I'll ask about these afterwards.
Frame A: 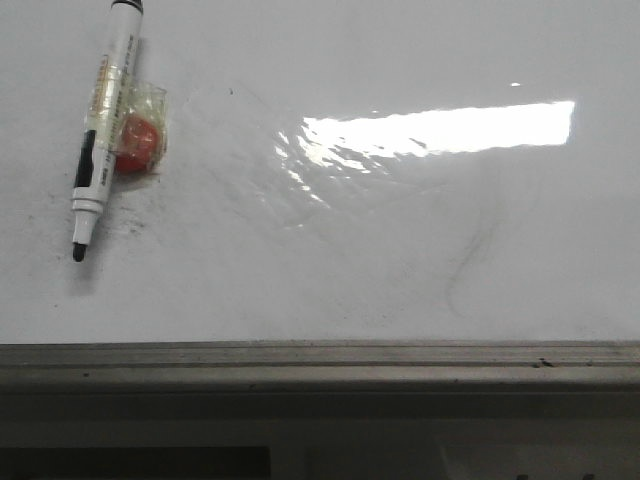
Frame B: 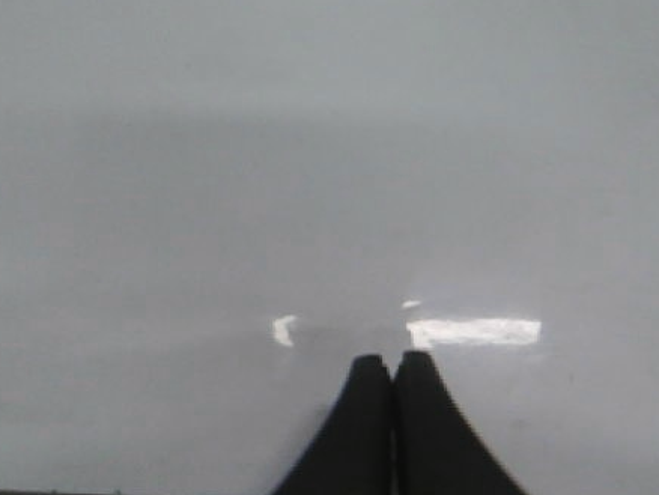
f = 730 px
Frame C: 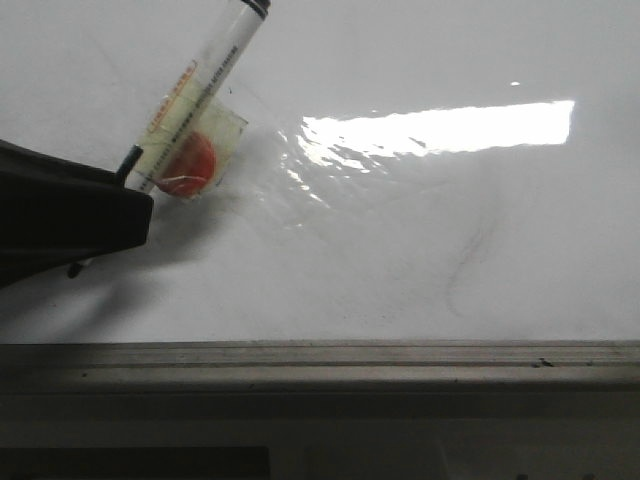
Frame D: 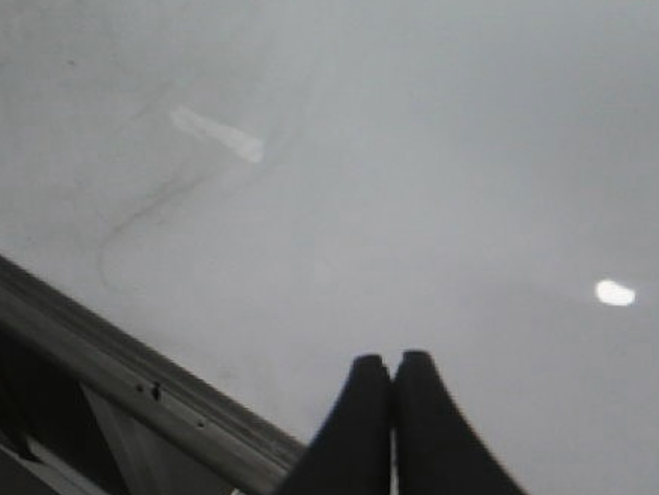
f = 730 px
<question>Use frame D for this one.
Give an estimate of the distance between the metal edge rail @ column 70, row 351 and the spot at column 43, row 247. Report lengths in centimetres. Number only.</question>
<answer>3.5</answer>
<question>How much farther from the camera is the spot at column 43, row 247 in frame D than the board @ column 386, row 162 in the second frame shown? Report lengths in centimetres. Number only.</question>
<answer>10.2</answer>
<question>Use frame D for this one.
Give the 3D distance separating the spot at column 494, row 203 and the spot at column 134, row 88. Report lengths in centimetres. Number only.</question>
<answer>11.9</answer>
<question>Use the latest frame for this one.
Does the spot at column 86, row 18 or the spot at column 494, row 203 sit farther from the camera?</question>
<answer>spot at column 86, row 18</answer>
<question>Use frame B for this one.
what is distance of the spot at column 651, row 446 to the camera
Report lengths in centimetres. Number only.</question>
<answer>14.5</answer>
